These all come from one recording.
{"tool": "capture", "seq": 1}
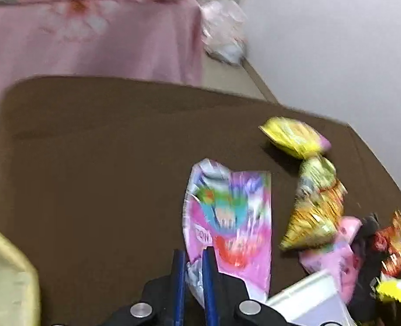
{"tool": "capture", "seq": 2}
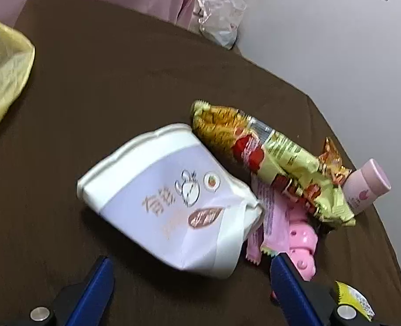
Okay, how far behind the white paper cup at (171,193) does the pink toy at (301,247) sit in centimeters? 3.4 centimetres
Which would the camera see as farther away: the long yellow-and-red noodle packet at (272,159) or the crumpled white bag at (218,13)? The crumpled white bag
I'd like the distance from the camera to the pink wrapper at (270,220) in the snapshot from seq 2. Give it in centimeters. 17.6 centimetres
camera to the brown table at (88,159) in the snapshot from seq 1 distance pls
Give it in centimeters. 18.9 centimetres
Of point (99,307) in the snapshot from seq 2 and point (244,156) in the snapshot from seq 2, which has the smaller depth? Point (99,307) in the snapshot from seq 2
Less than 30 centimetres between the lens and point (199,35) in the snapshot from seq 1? No
